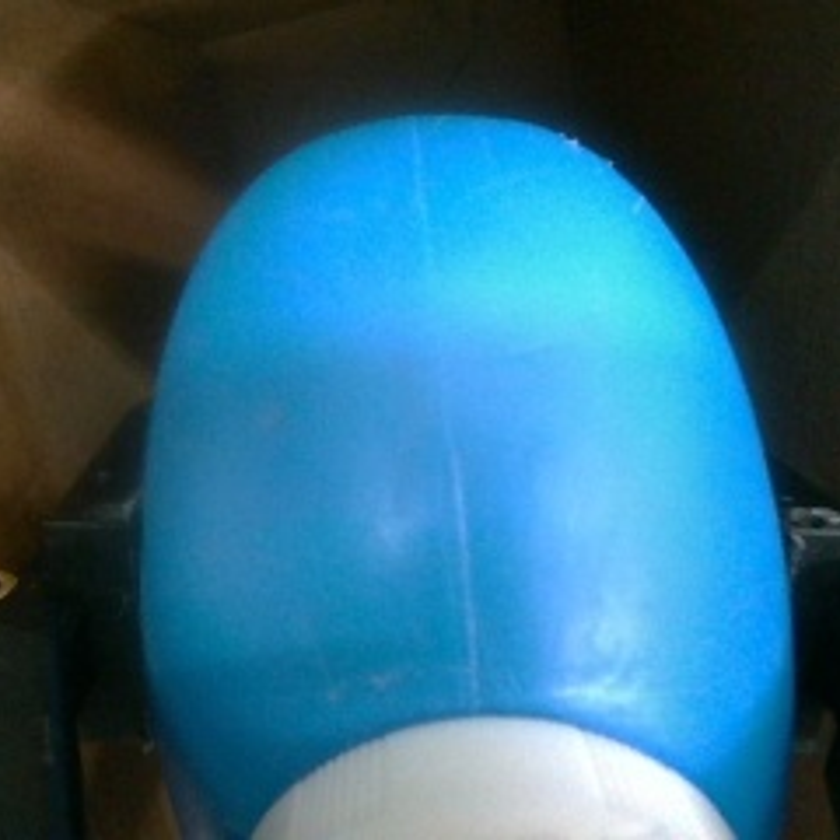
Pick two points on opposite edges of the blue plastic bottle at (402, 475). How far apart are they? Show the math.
Real size ≈ 6.1 cm
Edge pixels: (148, 475), (764, 475)
Apparent size = 764 - 148 = 616 px
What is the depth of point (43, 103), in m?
0.091
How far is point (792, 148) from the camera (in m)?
0.099
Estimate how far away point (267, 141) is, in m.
0.197
